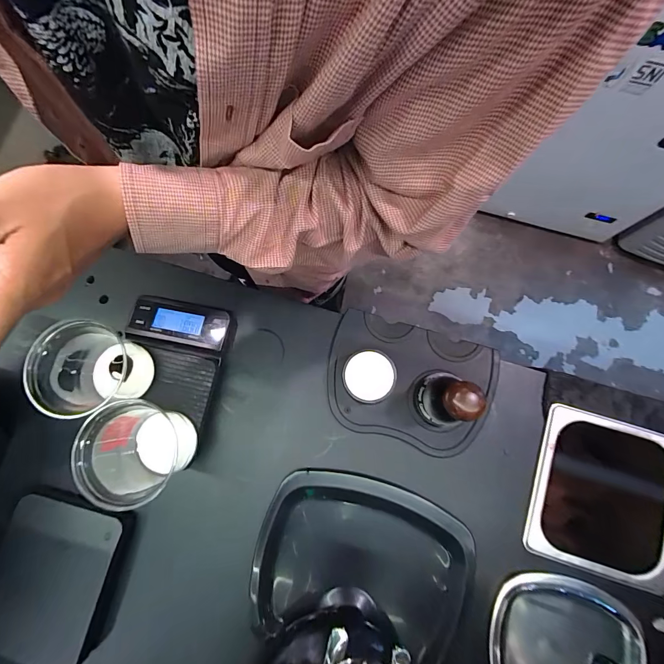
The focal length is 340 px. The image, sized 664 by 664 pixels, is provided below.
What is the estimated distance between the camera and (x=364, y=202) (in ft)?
0.94

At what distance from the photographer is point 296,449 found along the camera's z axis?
0.42m

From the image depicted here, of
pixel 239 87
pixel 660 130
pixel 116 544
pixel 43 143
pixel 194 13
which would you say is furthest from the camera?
pixel 43 143

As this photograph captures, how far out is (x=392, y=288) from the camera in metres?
1.42

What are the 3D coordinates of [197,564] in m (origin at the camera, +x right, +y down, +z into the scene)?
(-0.158, 0.274, 0.403)

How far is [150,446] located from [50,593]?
7.18 inches

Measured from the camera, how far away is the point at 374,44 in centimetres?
15.6

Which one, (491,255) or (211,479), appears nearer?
(211,479)

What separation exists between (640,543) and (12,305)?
0.69 meters

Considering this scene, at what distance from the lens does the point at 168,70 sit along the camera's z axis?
0.648 feet

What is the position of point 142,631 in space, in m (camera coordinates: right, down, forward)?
(-0.217, 0.343, 0.392)

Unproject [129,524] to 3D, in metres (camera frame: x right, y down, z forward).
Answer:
(-0.242, 0.230, 0.410)

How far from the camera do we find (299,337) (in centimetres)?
44.8

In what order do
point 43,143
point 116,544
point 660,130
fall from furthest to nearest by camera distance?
1. point 43,143
2. point 660,130
3. point 116,544

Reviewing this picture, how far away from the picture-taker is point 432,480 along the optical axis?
415 millimetres

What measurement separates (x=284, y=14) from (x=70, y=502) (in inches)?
19.47

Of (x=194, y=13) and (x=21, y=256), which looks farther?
(x=21, y=256)

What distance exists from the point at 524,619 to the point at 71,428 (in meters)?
0.60

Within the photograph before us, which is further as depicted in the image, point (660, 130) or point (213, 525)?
point (660, 130)

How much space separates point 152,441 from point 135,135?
0.31m

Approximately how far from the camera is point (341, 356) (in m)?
0.44

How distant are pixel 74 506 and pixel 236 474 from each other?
7.02 inches

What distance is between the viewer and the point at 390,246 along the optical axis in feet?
1.04
